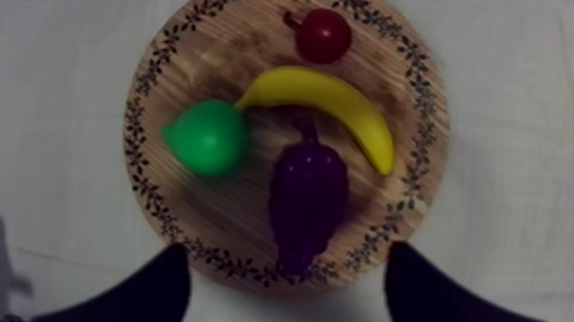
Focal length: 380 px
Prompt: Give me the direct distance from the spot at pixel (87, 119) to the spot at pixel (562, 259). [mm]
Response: 524

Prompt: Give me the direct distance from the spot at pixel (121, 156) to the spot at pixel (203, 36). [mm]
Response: 145

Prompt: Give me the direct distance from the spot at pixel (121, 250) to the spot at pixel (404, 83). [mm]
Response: 325

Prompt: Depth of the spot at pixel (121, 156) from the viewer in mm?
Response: 365

